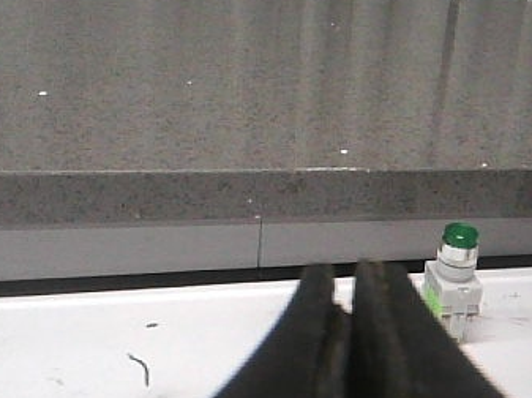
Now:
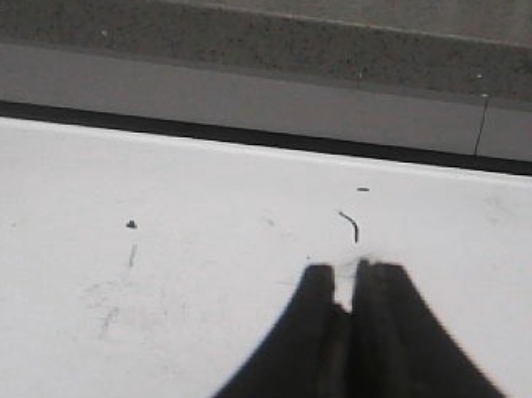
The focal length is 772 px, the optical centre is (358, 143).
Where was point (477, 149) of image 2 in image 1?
[259, 261]
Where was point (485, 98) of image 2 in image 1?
[259, 219]
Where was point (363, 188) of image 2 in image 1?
[152, 324]
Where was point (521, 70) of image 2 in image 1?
[286, 190]
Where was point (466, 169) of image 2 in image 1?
[251, 283]
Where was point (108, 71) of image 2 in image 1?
out of view
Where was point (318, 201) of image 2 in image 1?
[107, 347]
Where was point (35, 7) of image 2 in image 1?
out of view
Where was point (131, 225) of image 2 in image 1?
out of view
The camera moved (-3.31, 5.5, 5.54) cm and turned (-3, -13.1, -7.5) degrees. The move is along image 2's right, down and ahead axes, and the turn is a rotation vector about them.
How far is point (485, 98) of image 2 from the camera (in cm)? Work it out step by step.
Same point in image 1: (259, 219)
Lens distortion: small
Without the rotation = (259, 219) rotated by (3, 13.1, 7.5) degrees = (430, 176)
Parallax in y = 176 - 98 = 78 px
Pixels from centre = 176 - 143 = 33 px
Depth = (focal length * move down - pixels from centre * move ahead) / parallax = (772 * 5.5 - 33 * 5.54) / 78 = (4246 - 182.82) / 78 = 4063.18 / 78 = 52.1 cm
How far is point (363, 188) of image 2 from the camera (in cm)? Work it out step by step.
Same point in image 1: (152, 324)
Lens distortion: small
Without the rotation = (152, 324) rotated by (3, 13.1, 7.5) degrees = (316, 260)
Parallax in y = 260 - 188 = 72 px
Pixels from centre = 260 - 143 = 117 px
Depth = (focal length * move down - pixels from centre * move ahead) / parallax = (772 * 5.5 - 117 * 5.54) / 72 = (4246 - 648.18) / 72 = 3597.82 / 72 = 50.0 cm
